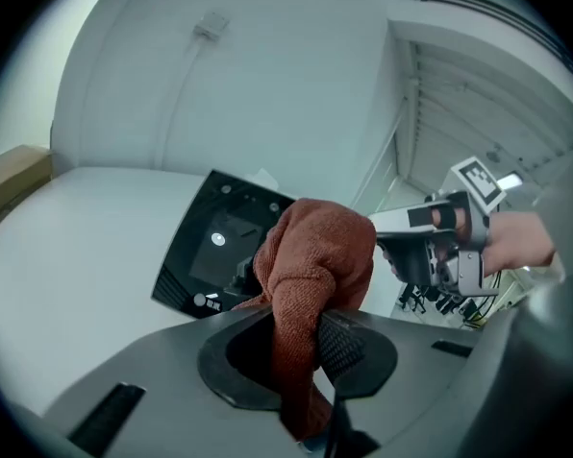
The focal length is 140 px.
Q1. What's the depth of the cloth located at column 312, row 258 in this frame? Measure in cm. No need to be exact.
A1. 9 cm

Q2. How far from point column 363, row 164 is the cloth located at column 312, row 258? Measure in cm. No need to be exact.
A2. 174 cm

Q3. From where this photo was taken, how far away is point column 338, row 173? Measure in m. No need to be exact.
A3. 1.15 m

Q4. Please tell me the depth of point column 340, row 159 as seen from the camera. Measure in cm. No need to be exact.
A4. 106 cm

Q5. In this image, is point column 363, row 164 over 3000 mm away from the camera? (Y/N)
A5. N

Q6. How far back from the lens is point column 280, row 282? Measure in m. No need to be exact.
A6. 0.09 m

